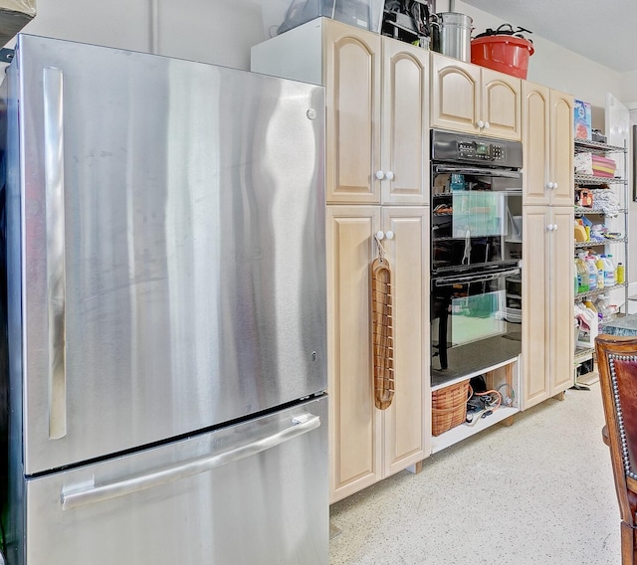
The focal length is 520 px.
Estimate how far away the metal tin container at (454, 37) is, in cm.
252.0
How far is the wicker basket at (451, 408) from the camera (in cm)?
267.0
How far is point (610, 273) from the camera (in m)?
4.082
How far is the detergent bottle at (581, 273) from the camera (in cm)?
375.4
